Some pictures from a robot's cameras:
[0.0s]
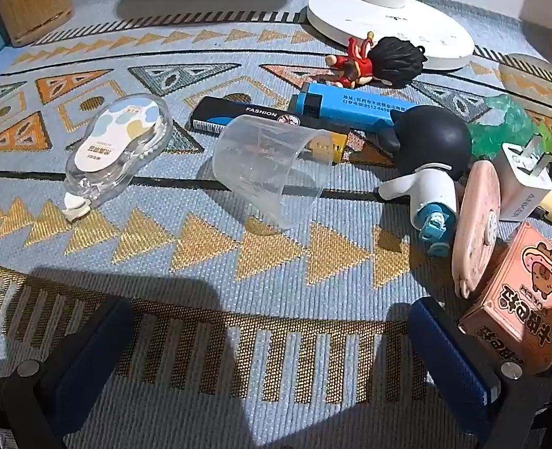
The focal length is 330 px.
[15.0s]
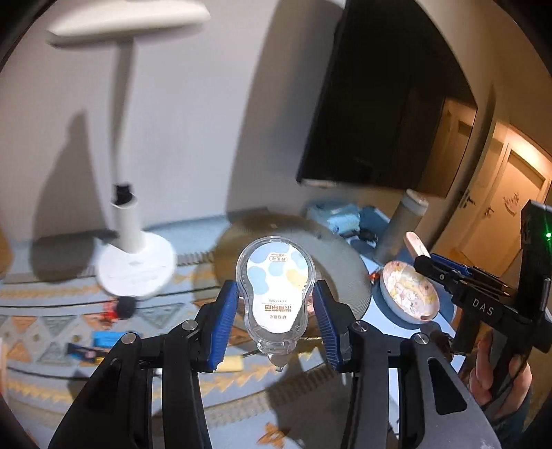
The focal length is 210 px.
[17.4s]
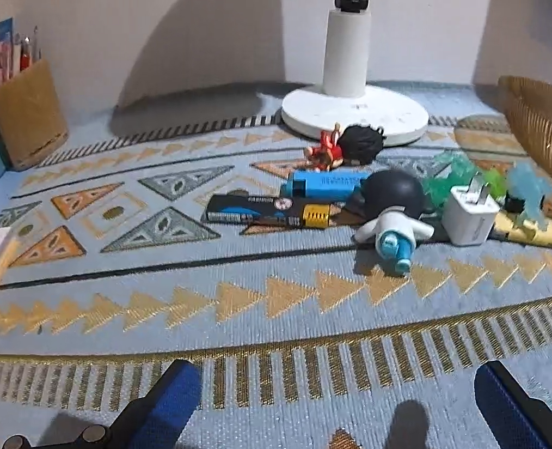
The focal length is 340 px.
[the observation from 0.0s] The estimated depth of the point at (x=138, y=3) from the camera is 0.288 m.
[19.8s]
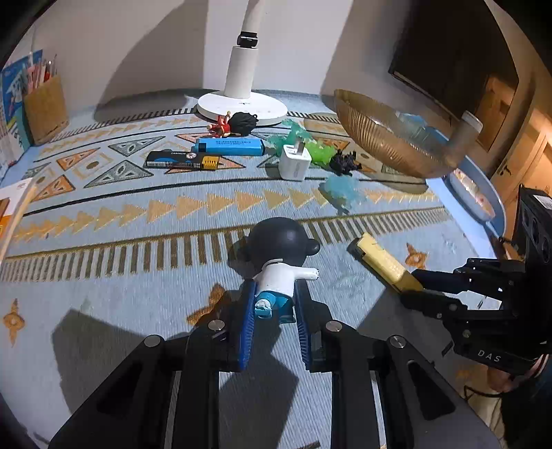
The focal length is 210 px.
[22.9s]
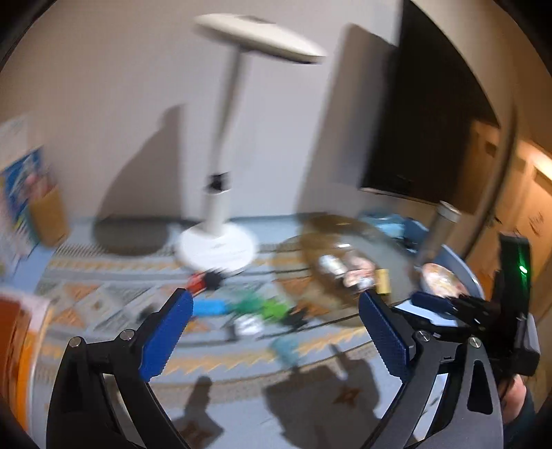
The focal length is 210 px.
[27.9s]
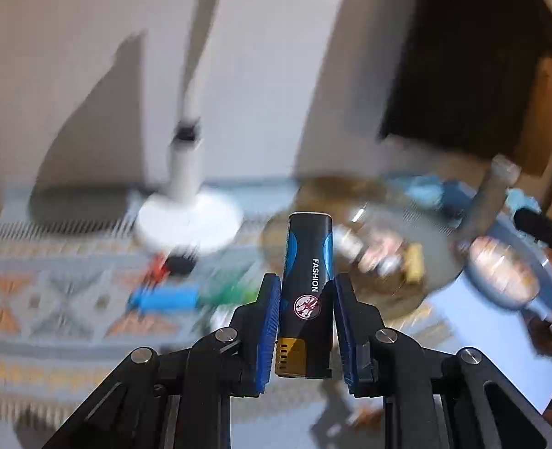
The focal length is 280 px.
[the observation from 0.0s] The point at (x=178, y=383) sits 0.100 m from the camera.
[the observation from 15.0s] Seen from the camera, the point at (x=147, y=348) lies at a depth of 0.061 m.
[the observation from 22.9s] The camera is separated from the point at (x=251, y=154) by 0.426 m.
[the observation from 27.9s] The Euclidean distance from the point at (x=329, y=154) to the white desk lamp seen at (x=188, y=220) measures 0.301 m.
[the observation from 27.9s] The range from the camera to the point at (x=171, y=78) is 0.362 m.
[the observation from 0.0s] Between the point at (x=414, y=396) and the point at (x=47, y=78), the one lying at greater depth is the point at (x=47, y=78).
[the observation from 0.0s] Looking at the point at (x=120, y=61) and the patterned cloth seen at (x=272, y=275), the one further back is the point at (x=120, y=61).
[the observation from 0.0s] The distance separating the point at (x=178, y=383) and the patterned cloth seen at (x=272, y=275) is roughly 0.053 m.
